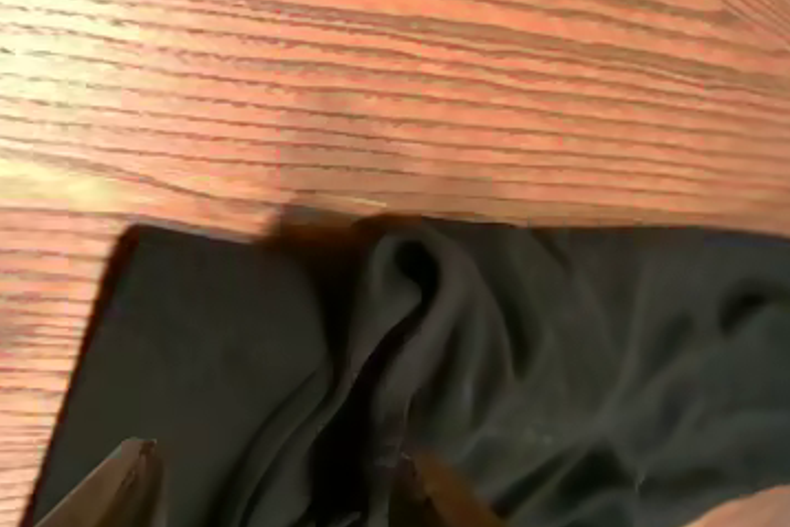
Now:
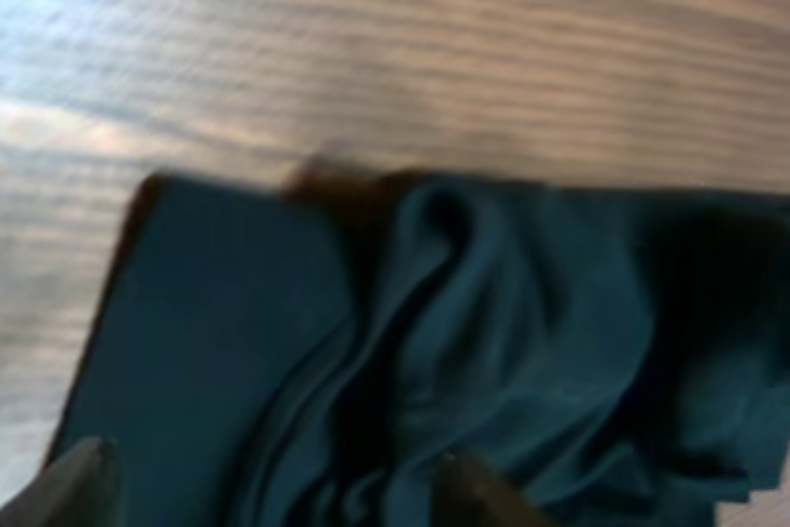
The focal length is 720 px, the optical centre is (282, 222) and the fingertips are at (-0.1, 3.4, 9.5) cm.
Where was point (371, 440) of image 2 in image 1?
[347, 483]
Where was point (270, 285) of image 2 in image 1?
[246, 332]
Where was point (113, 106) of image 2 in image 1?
[91, 162]
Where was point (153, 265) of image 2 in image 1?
[131, 315]
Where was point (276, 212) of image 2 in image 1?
[252, 260]
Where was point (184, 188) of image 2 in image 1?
[161, 239]
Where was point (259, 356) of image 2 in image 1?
[237, 401]
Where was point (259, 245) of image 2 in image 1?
[235, 294]
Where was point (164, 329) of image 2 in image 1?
[142, 377]
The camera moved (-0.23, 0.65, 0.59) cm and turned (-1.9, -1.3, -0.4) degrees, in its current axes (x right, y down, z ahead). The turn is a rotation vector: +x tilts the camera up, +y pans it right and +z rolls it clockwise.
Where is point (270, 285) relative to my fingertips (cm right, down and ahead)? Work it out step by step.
Match in image 1: (246, 332)
Lens distortion: small
Corrected for the turn = (246, 332) rotated by (1.9, 1.3, 0.4) degrees = (262, 307)
Shift in y = 307 - 285 = 22 px
Pixels from centre = 307 - 222 = 85 px
Depth = (focal length * move down - pixels from centre * move ahead) / shift = (720 * 0.65 - 85 * 0.59) / 22 = (468 - 50.15) / 22 = 417.85 / 22 = 19.0 cm
Right of the camera = (x - centre x) * depth / focal length = (270 - 282) * 19.0 / 720 = -0.3 cm
Down from the camera = (y - centre y) * depth / focal length = (285 - 222) * 19.0 / 720 = 1.7 cm
From the fingertips = (right, down, depth) - fingertips = (-0.3, 1.7, 19.0) - (-0.1, 3.4, 9.5) = (-0.2, -1.7, 9.5) cm
Between the fingers? no
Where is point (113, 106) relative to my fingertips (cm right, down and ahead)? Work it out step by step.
Match in image 1: (91, 162)
Lens distortion: small
Corrected for the turn = (91, 162) rotated by (1.9, 1.3, 0.4) degrees = (108, 137)
Shift in y = 137 - 106 = 31 px
Pixels from centre = 137 - 222 = -85 px
Depth = (focal length * move down - pixels from centre * move ahead) / shift = (720 * 0.65 - (-85) * 0.59) / 31 = (468 - (-50.15)) / 31 = 518.15 / 31 = 16.7 cm
Right of the camera = (x - centre x) * depth / focal length = (113 - 282) * 16.7 / 720 = -3.9 cm
Down from the camera = (y - centre y) * depth / focal length = (106 - 222) * 16.7 / 720 = -2.7 cm
From the fingertips = (right, down, depth) - fingertips = (-3.9, -2.7, 16.7) - (-0.1, 3.4, 9.5) = (-3.8, -6.1, 7.2) cm
Between the fingers? no
